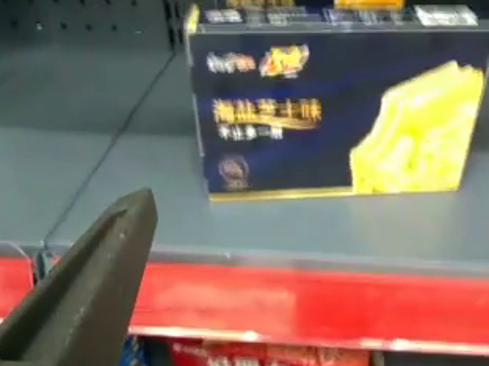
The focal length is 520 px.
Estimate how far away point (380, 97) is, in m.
0.286
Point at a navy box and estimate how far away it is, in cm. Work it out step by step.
Location: (337, 89)
Endpoints: (195, 104), (481, 100)
Size in pixels = sqrt((481 - 195)^2 + (104 - 100)^2) = 286 px
Physical size: about 16.0 cm
Depth = focal length * physical size / size in pixels = 520 * 16.0 / 286 = 29.1 cm
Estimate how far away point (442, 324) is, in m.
0.283
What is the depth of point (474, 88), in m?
0.291
